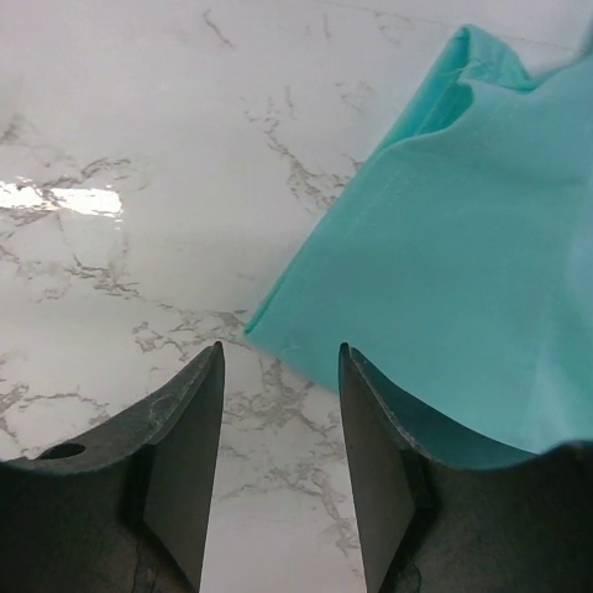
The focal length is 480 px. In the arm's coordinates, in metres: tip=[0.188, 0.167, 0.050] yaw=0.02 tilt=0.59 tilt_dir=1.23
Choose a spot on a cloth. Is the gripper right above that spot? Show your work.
Cloth: at (498, 258)
Going straight down, the gripper lands at: (255, 317)
Error right in the image ≈ 0.103 m
Error up in the image ≈ 0.018 m
Image right, in the arm's axes = (cos(yaw), sin(yaw)) = (cos(0.02), sin(0.02)) = (1.000, 0.020)
Image up, in the arm's axes = (-sin(yaw), cos(yaw)) = (-0.020, 1.000)
Move = error right · image right + error up · image up = 0.103 · (1.000, 0.020) + 0.018 · (-0.020, 1.000) = (0.103, 0.020) m
New position = tip + move = (0.188, 0.167) + (0.103, 0.020) = (0.291, 0.187) m
Distance to move = √(0.103² + 0.020²) = 0.105 m
Lined up (within 0.02 m)? 0.105 ≥ 0.02, so no
